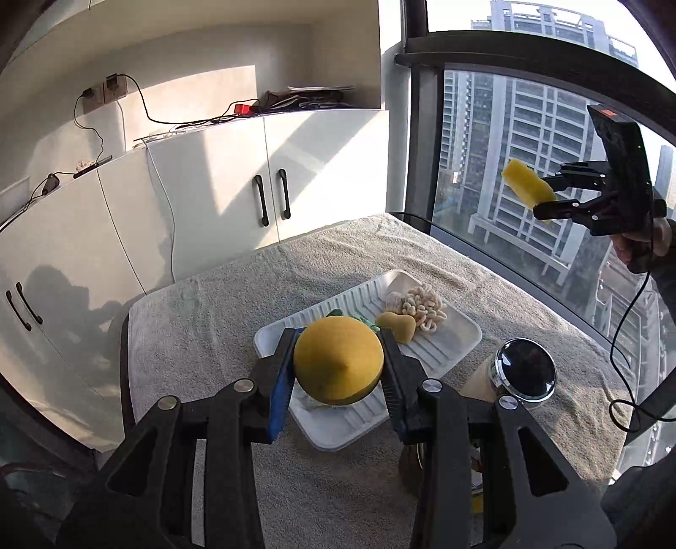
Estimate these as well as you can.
Query: Let me know the depth of the spot at (x=476, y=184).
Result: Maybe 77.9 cm.
Query: how far is it the spot at (x=481, y=93) to the spot at (x=462, y=375)
Result: approx 77.6 cm
Query: Which one is farther, camera-wise: the spot at (x=481, y=93) or the spot at (x=346, y=481)?
Result: The spot at (x=481, y=93) lies farther out.
Query: Give me the range from the camera to the spot at (x=462, y=375).
Result: 30.5 cm from the camera.
Query: Less than 30 cm from the camera: is that where the spot at (x=142, y=267) is? Answer yes or no.
Result: no
